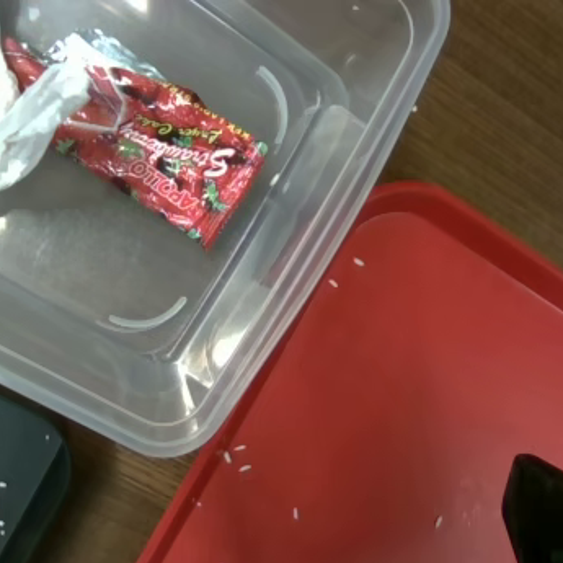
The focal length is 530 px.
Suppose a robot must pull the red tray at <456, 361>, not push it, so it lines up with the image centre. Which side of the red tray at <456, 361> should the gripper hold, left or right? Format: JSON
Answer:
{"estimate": "left"}
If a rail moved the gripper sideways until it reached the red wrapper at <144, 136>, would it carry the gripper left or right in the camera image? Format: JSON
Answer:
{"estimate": "left"}
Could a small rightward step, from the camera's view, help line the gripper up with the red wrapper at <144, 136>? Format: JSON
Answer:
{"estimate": "no"}
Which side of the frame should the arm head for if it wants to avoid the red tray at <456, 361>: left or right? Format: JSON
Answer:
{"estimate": "left"}
